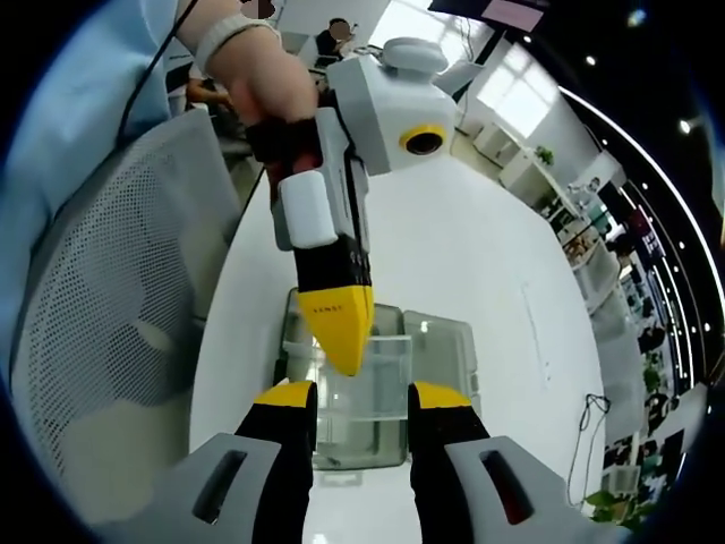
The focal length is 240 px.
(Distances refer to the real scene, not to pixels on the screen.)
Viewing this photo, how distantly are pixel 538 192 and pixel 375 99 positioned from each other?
164.61 inches

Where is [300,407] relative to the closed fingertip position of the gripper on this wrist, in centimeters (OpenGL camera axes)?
(-2.7, 1.3, 4.8)

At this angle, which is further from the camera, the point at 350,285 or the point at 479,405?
the point at 479,405

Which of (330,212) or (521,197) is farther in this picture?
(521,197)

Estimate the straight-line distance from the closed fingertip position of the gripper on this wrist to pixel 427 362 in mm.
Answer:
145

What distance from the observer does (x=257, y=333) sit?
0.724 feet

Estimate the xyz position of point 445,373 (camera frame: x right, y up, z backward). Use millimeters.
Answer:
(96, -112, -253)

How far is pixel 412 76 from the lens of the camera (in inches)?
3.75

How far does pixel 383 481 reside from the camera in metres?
0.184

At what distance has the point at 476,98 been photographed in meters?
3.227

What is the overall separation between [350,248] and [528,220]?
932 millimetres

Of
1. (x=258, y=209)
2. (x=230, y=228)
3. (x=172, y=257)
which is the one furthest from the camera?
(x=258, y=209)

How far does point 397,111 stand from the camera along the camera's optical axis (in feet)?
0.316

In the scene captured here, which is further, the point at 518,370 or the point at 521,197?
the point at 521,197

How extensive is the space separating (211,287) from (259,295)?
0.238ft

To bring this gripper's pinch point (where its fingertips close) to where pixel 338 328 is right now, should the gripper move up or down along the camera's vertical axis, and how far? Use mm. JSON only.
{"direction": "up", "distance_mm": 39}

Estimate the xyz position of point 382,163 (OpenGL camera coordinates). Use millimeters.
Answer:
(12, 73, -143)

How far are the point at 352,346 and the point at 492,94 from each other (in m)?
5.223

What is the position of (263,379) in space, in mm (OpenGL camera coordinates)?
(-96, -97, -200)

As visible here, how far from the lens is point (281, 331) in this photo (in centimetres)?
23.2

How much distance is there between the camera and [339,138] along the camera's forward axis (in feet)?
0.344

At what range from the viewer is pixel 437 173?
571 mm

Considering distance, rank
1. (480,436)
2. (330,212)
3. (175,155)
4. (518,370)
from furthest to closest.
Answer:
(518,370)
(175,155)
(330,212)
(480,436)

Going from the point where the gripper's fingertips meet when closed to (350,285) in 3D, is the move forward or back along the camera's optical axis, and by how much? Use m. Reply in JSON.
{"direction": "back", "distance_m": 0.024}

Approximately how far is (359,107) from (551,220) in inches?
160.76

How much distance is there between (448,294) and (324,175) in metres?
0.307

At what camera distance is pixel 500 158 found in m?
3.650
